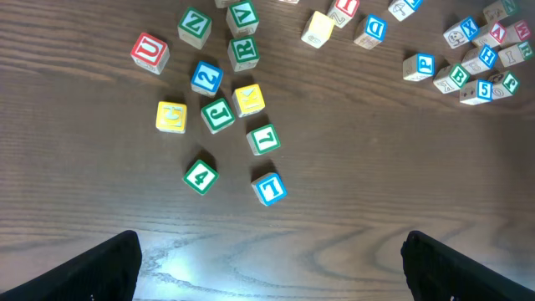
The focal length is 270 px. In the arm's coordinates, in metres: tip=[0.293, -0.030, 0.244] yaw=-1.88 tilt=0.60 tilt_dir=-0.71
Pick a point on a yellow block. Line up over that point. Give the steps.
Yellow block: at (171, 115)
Spot straight below the gripper: (215, 194)
Offset right in the picture: about -0.053 m
Offset up in the picture: about 0.089 m
Picture right, in the arm's axes = (cos(yaw), sin(yaw)) = (cos(-1.88), sin(-1.88)) = (-0.304, -0.953)
Picture up, in the arm's axes = (-sin(yaw), cos(yaw)) = (0.953, -0.304)
Move = offset right * picture right + offset up * picture up = -0.053 * (-0.304, -0.953) + 0.089 * (0.953, -0.304) = (0.101, 0.023) m
Goal = tip + move = (0.293, -0.030) + (0.101, 0.023) = (0.394, -0.007) m
Length of the move = sqrt(0.101^2 + 0.023^2) = 0.104 m
Lined up to begin with (within 0.02 m)? 0.104 >= 0.02, so no
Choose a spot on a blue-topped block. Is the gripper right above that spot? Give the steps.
Blue-topped block: at (206, 79)
Spot straight below the gripper: (215, 194)
Offset right in the picture: about -0.016 m
Offset up in the picture: about 0.136 m
Picture right, in the arm's axes = (cos(yaw), sin(yaw)) = (cos(-1.88), sin(-1.88)) = (-0.304, -0.953)
Picture up, in the arm's axes = (-sin(yaw), cos(yaw)) = (0.953, -0.304)
Move = offset right * picture right + offset up * picture up = -0.016 * (-0.304, -0.953) + 0.136 * (0.953, -0.304) = (0.134, -0.026) m
Goal = tip + move = (0.293, -0.030) + (0.134, -0.026) = (0.427, -0.056) m
Length of the move = sqrt(0.134^2 + (-0.026)^2) = 0.136 m
Lined up (within 0.02 m)? 0.136 >= 0.02, so no
